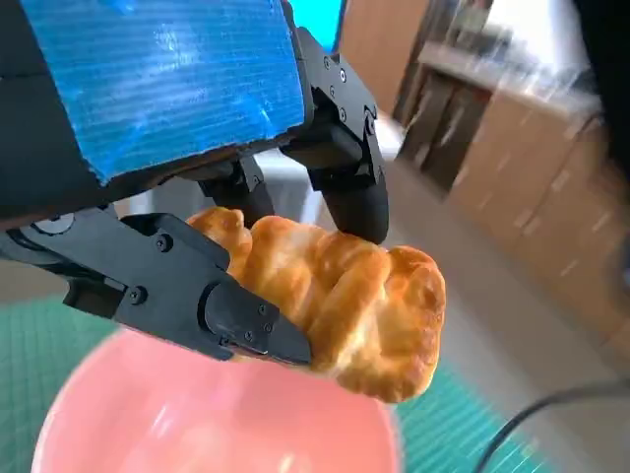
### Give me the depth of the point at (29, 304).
~38.5 centimetres

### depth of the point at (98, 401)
~22.7 centimetres

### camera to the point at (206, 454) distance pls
~28.2 centimetres

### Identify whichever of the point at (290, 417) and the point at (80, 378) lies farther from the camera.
the point at (290, 417)

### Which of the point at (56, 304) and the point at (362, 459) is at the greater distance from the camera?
the point at (56, 304)

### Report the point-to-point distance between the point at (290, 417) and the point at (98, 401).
~13.7 centimetres

